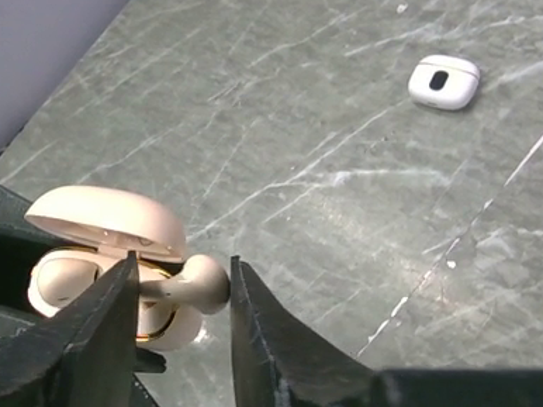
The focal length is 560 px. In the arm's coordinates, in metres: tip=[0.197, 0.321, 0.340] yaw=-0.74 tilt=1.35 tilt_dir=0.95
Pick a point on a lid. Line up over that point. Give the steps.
Lid: pixel (87, 214)
Where the gripper would land: (191, 277)
Offset right in the picture ≈ -0.022 m
Offset up in the picture ≈ 0.015 m
Picture right, in the arm's axes = (cos(yaw), sin(yaw)) = (cos(-0.74), sin(-0.74)) = (0.738, -0.674)
Picture up, in the arm's axes = (-sin(yaw), cos(yaw)) = (0.674, 0.738)
Move = offset right * picture right + offset up * picture up = -0.022 * (0.738, -0.674) + 0.015 * (0.674, 0.738) = (-0.006, 0.026) m
Goal = tip + move = (0.197, 0.321) + (-0.006, 0.026) = (0.191, 0.347) m
Length of the move = sqrt((-0.006)^2 + 0.026^2) = 0.027 m
Lined up already (within 0.02 m)? 0.027 >= 0.02, so no
